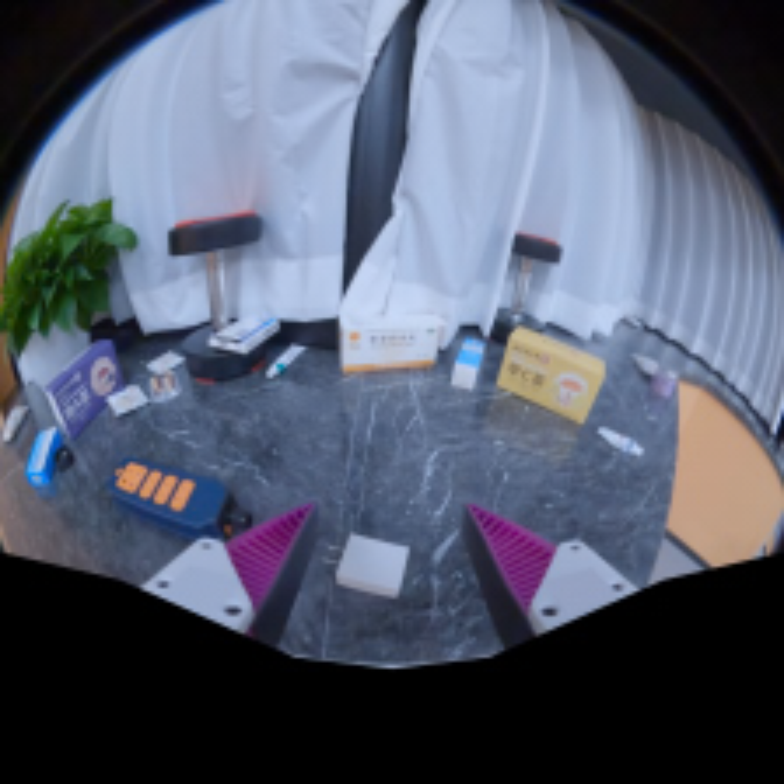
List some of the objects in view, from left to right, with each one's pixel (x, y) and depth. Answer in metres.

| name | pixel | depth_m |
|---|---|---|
| small white box | [166, 362] | 0.487 |
| blue orange power strip | [187, 505] | 0.223 |
| small white box | [250, 334] | 0.445 |
| white tube | [285, 362] | 0.513 |
| small white box | [369, 565] | 0.219 |
| small white box | [386, 344] | 0.509 |
| blue white small box | [467, 365] | 0.491 |
| yellow box | [558, 376] | 0.443 |
| white tube | [628, 446] | 0.397 |

